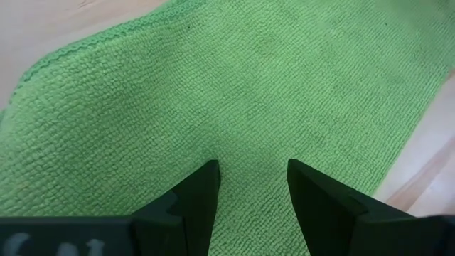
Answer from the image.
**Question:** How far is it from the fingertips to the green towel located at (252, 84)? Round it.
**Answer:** That's about 0.04 m.

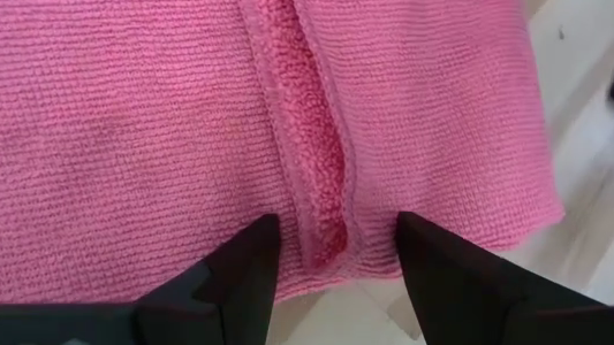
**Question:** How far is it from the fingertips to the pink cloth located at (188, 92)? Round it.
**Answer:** That's about 0.06 m.

